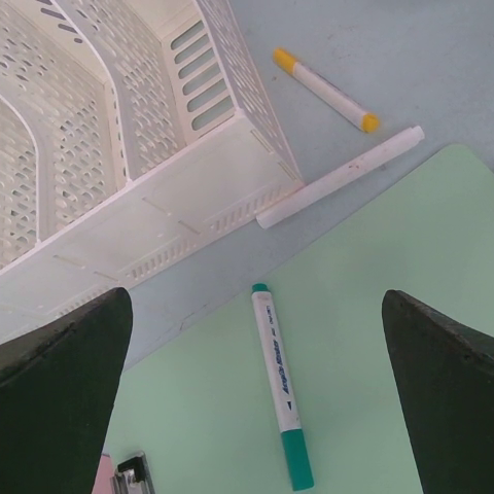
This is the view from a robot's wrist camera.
### To withdraw sideways from the white marker at pixel (406,139), should the gripper move to the left or to the right?
Left.

### Would the fingertips overshoot the level of the white marker at pixel (406,139) were the gripper moved 200 millimetres forward along its axis?
Yes.

